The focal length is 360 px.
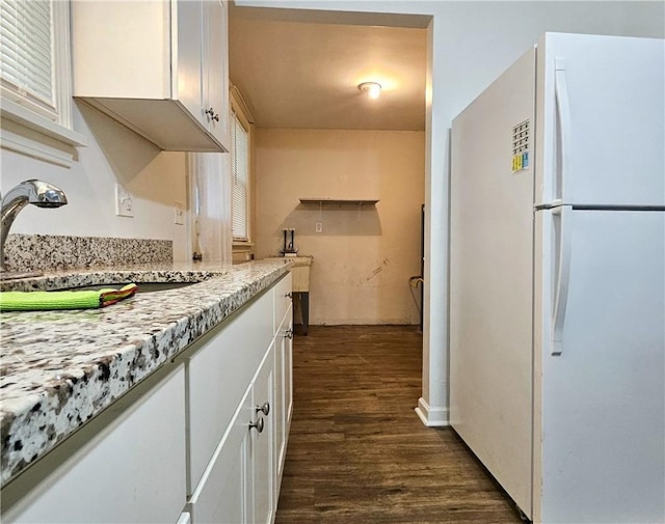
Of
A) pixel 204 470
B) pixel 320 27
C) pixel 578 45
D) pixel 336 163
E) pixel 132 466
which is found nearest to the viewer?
pixel 132 466

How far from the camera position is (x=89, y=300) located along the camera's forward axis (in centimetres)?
49

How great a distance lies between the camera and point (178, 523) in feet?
1.34

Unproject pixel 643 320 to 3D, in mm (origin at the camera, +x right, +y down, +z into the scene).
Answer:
(1023, 191, 1171)

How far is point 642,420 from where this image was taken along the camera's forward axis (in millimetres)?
1184

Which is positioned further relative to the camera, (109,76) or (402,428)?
(402,428)

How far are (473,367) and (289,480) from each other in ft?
3.09

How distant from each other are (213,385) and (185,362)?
11 centimetres

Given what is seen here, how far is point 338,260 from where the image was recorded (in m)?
4.55

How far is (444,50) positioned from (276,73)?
164 centimetres

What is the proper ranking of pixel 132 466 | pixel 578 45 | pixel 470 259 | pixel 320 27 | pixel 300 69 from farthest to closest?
pixel 300 69
pixel 320 27
pixel 470 259
pixel 578 45
pixel 132 466

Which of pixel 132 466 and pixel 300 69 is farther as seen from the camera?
pixel 300 69

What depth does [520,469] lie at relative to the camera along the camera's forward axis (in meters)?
1.26

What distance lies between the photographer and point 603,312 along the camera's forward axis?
116cm

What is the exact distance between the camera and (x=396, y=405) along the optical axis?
87.0 inches

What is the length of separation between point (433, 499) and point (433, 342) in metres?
0.78

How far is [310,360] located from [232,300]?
2.61m

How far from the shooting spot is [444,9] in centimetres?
194

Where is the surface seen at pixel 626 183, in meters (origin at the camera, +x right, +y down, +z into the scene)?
(0.93, -0.25, 1.13)

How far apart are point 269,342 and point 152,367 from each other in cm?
79

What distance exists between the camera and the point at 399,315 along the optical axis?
15.0ft

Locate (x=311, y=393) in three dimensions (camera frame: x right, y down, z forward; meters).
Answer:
(-0.14, 0.88, 2.37)

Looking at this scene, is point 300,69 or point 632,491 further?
point 300,69
